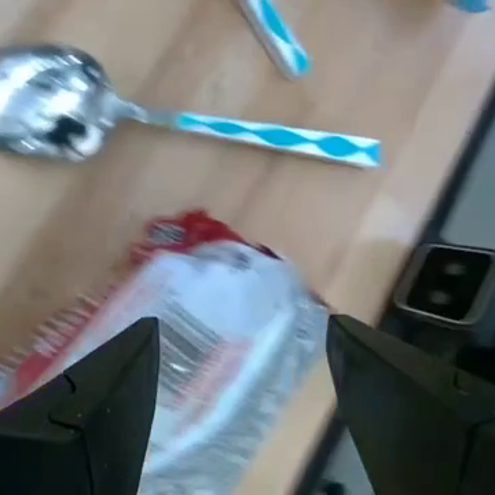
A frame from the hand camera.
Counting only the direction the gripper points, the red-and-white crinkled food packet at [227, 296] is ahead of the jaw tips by 4.7 centimeters.
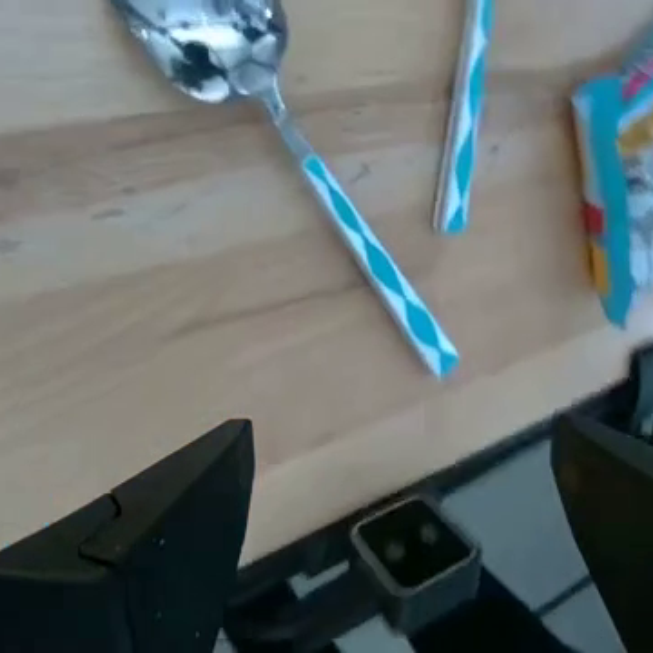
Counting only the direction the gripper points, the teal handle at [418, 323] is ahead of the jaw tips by 13.4 centimeters.
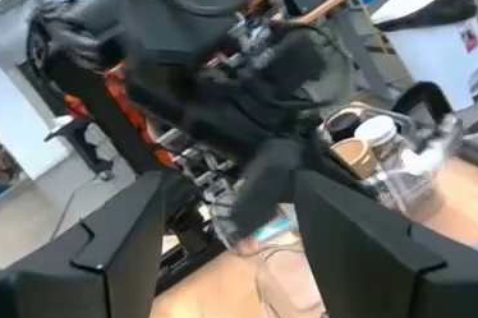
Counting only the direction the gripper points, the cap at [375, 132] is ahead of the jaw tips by 34.4 centimeters.
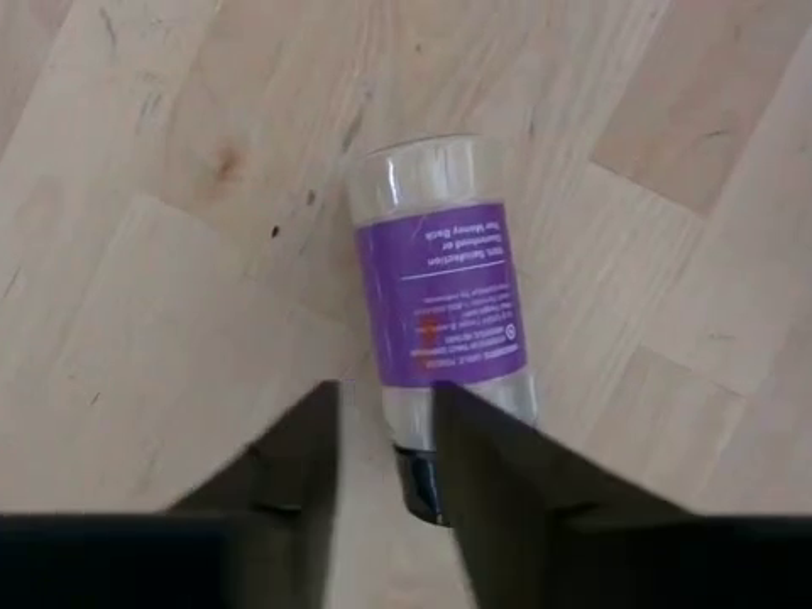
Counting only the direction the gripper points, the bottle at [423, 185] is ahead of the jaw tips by 5.3 centimeters.
